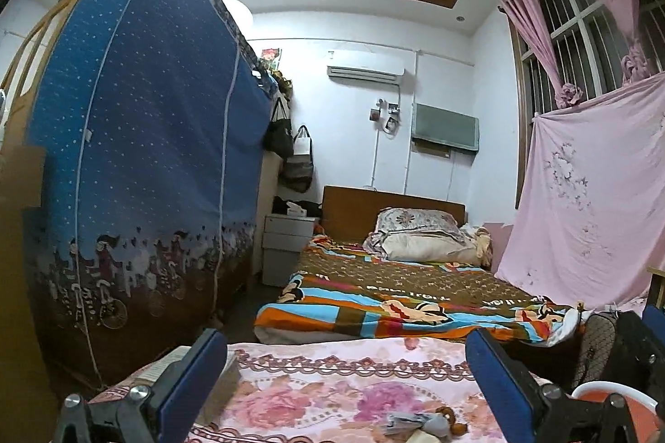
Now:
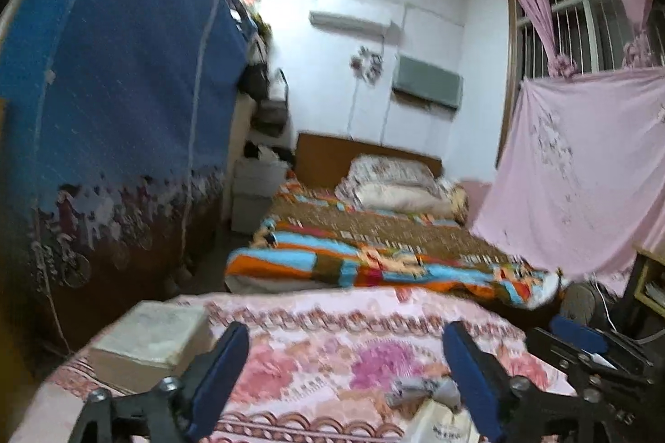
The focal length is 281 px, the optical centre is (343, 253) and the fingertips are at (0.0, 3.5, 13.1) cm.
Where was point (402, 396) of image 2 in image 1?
[395, 427]
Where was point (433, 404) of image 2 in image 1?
[423, 434]
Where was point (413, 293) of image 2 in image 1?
[421, 341]
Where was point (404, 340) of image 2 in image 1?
[407, 382]
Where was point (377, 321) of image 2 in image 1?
[385, 367]
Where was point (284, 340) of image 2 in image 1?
[302, 382]
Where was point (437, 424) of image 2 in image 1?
out of view
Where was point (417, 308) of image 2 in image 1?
[423, 354]
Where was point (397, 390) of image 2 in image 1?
[390, 422]
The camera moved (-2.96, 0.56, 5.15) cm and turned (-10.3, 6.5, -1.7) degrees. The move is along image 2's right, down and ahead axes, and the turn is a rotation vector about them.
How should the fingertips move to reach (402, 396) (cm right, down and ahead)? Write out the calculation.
In image 1: (395, 427)
Lens distortion: large, but it has little effect on this depth
Without the rotation = (395, 427) rotated by (10.3, -6.5, 1.7) degrees = (356, 363)
Disparity in x = 356 − 402 = -46 px
Pixels from centre = 356 − 343 = 13 px
Depth = (focal length × move right − pixels from centre × move ahead) / disparity = (281 × (-2.96) − 13 × 5.15) / (-46) = (-831.76 − 66.95) / (-46) = -898.71 / (-46) = 19.5 cm
Right of the camera ≈ 4.7 cm
Down from the camera ≈ 11.2 cm
From the fingertips = (right, down, depth) − fingertips = (4.7, 11.2, 19.5) − (0.0, 3.5, 13.1) = (4.7, 7.7, 6.4) cm
Between the fingers? no
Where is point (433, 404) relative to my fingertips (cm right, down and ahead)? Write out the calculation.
In image 1: (423, 434)
Lens distortion: large, but it has little effect on this depth
Without the rotation = (423, 434) rotated by (10.3, -6.5, 1.7) degrees = (380, 368)
Disparity in x = 380 − 433 = -53 px
Pixels from centre = 380 − 343 = 37 px
Depth = (focal length × move right − pixels from centre × move ahead) / disparity = (281 × (-2.96) − 37 × 5.15) / (-53) = (-831.76 − 190.55) / (-53) = -1022.31 / (-53) = 19.3 cm
Right of the camera ≈ 7.2 cm
Down from the camera ≈ 12.2 cm
From the fingertips = (right, down, depth) − fingertips = (7.2, 12.2, 19.3) − (0.0, 3.5, 13.1) = (7.2, 8.7, 6.2) cm
Between the fingers? no
